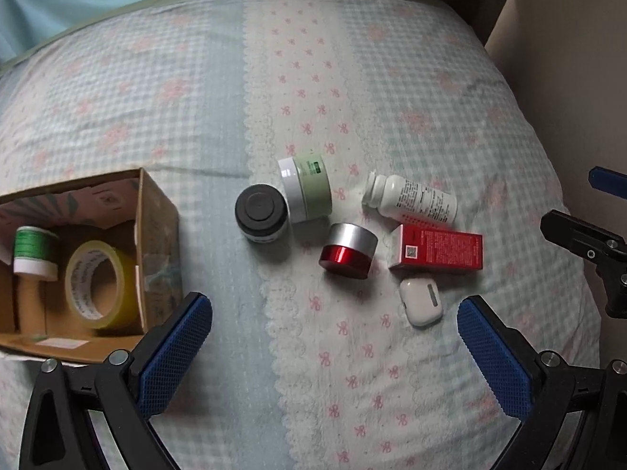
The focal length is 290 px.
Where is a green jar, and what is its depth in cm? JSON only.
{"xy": [308, 186], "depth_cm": 27.4}
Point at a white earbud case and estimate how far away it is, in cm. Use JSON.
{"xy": [422, 303], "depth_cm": 29.6}
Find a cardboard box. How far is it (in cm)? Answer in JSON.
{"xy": [158, 227], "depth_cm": 23.4}
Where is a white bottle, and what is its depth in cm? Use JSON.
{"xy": [412, 199], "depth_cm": 30.5}
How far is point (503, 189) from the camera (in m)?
0.38
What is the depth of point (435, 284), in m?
0.31
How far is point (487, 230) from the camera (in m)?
0.35
